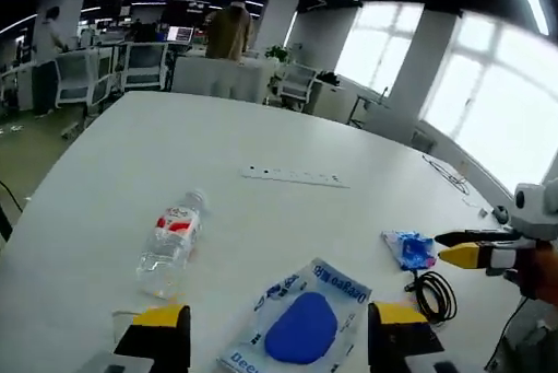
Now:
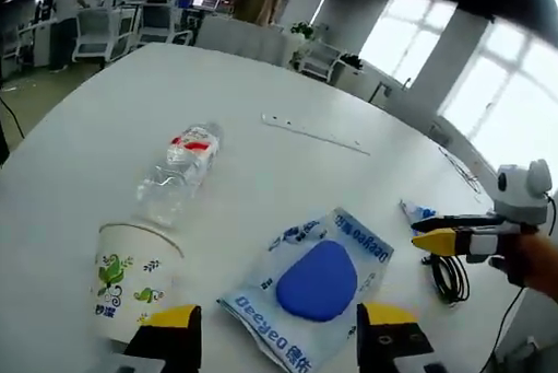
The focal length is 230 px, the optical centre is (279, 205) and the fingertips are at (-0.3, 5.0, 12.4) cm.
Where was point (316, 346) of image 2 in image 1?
out of view
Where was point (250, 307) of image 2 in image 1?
[243, 361]
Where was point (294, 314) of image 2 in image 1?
[281, 361]
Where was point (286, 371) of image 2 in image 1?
out of view
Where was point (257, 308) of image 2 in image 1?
[250, 361]
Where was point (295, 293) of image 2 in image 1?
[281, 344]
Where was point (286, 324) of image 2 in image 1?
[275, 370]
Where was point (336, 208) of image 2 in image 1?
[314, 259]
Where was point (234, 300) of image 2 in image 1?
[229, 357]
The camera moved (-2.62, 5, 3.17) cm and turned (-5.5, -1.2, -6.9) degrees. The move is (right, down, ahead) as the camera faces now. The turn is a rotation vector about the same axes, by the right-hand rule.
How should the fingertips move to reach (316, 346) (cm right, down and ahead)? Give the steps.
Same point in image 1: out of view, so can't triangulate
Estimated depth ≈ 18.1 cm
Right of the camera ≈ 3.4 cm
Down from the camera ≈ 12.9 cm
From the fingertips = (right, down, depth) - fingertips = (3.4, 12.9, 18.1) - (-0.3, 5.0, 12.4) = (3.7, 7.9, 5.7) cm
Between the fingers? no
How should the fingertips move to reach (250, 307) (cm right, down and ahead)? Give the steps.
Same point in image 1: (243, 361)
Lens distortion: too large to triangulate
Estimated depth ≈ 17.9 cm
Right of the camera ≈ -2.4 cm
Down from the camera ≈ 8.6 cm
From the fingertips = (right, down, depth) - fingertips = (-2.4, 8.6, 17.9) - (-0.3, 5.0, 12.4) = (-2.1, 3.6, 5.5) cm
Between the fingers? no
